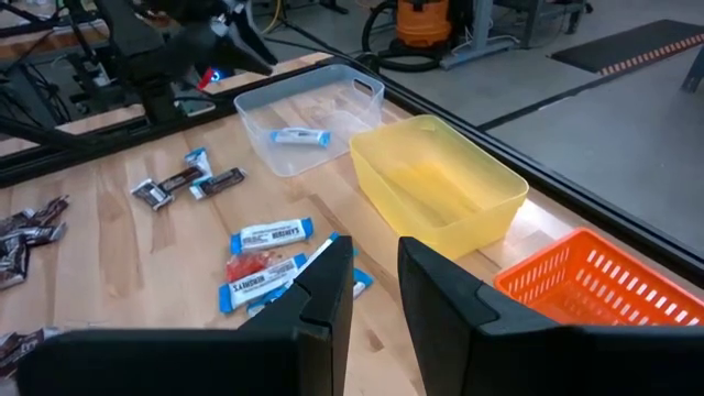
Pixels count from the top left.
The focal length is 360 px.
Range to pixel [532, 239]? -> That's 383 millimetres.
Range to pixel [112, 347]? -> That's 33 millimetres.
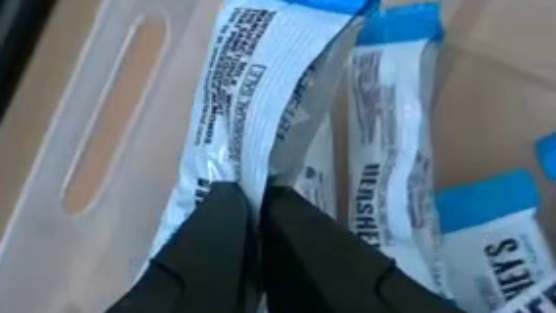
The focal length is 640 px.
Range to pixel [30, 157]? -> That's 231 millimetres.
Range to pixel [63, 310]? -> That's 225 millimetres.
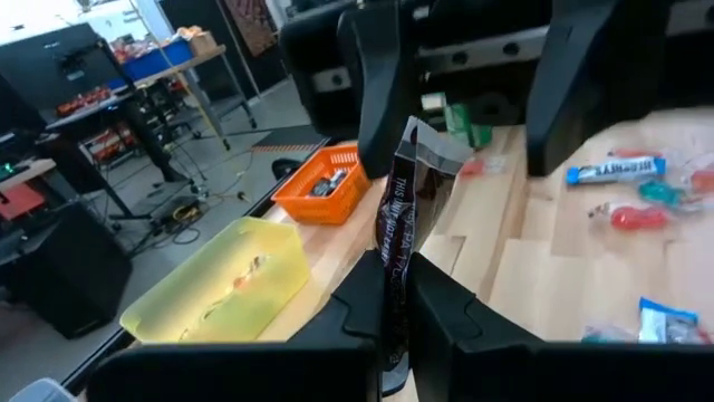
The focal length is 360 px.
Range to the dark brown candy at pixel [409, 212]? -> That's 88 millimetres.
Range to pixel [180, 248]? -> That's 2584 millimetres.
